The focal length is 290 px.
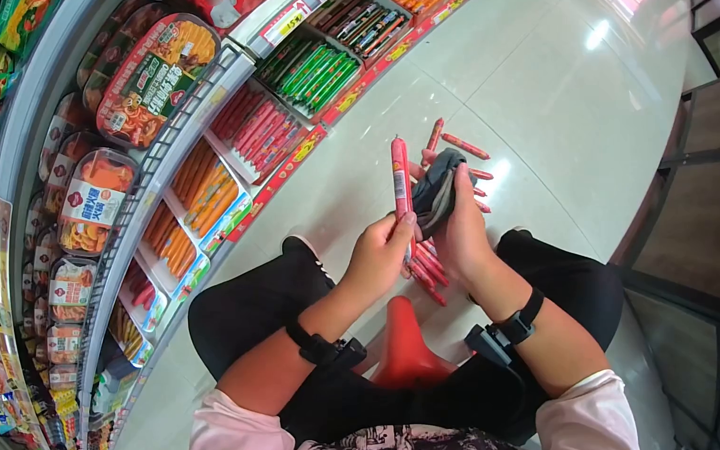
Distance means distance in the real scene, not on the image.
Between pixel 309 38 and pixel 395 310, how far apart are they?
31.73 inches

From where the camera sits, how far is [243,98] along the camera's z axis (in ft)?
2.38

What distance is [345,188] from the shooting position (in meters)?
0.90

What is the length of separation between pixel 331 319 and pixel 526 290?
0.24 meters

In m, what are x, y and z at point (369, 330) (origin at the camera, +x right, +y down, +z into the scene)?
(0.031, 0.348, 0.911)

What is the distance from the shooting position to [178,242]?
75.8 centimetres

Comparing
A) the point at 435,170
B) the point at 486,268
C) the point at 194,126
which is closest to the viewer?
the point at 486,268

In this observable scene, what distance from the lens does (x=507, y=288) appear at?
303 mm

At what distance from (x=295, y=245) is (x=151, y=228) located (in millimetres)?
489

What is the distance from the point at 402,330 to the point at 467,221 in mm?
512

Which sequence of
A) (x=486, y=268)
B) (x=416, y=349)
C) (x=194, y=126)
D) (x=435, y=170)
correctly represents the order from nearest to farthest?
(x=486, y=268)
(x=435, y=170)
(x=194, y=126)
(x=416, y=349)

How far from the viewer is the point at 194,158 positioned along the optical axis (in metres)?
0.71

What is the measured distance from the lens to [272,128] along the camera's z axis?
709mm

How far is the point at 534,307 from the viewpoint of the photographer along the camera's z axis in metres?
0.29

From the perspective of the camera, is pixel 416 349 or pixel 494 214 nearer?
pixel 416 349

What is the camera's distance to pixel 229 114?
729mm

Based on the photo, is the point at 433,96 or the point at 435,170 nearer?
the point at 435,170

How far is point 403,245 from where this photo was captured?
349mm

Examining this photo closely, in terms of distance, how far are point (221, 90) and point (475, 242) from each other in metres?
0.43

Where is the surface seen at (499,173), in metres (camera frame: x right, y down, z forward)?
(0.452, -0.168, 0.853)

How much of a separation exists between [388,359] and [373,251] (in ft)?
1.34

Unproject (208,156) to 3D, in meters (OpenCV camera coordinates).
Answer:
(-0.419, -0.189, 0.710)

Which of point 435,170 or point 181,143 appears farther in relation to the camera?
point 181,143
